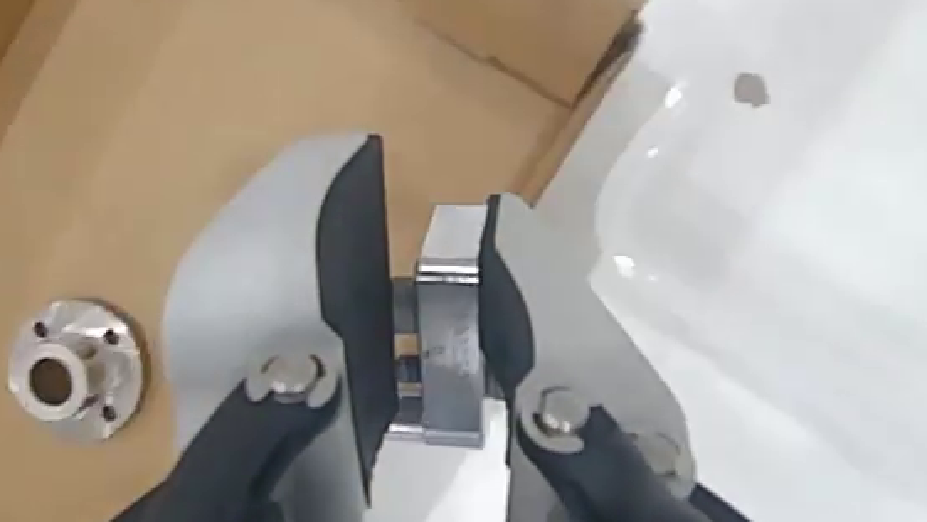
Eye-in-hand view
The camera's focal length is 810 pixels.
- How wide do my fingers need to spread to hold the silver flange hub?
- About 5.5 cm
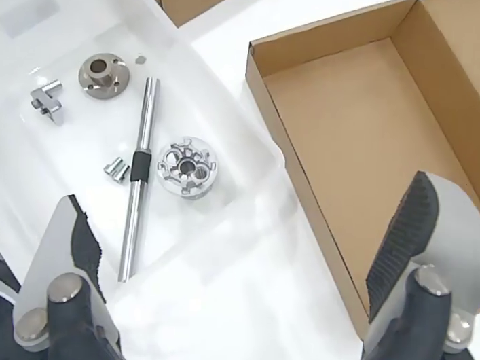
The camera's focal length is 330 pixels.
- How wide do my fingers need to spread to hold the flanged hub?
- About 5.5 cm
